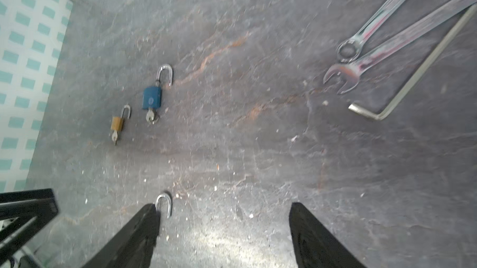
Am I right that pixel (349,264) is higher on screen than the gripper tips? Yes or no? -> no
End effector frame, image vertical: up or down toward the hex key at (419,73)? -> up
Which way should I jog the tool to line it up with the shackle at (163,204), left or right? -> left
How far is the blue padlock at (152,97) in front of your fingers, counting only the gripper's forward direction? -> approx. 22 cm
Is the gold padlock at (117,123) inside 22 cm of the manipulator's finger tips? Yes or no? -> no
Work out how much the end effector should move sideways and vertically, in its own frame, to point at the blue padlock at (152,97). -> 12 cm left and 2 cm down
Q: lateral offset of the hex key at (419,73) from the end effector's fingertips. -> 17 cm right
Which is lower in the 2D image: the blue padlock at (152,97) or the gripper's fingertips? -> the gripper's fingertips
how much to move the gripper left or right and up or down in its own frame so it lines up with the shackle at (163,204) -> 9 cm left and 14 cm down
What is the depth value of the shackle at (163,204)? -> approx. 26 cm
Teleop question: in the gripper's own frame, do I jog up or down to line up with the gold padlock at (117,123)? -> down
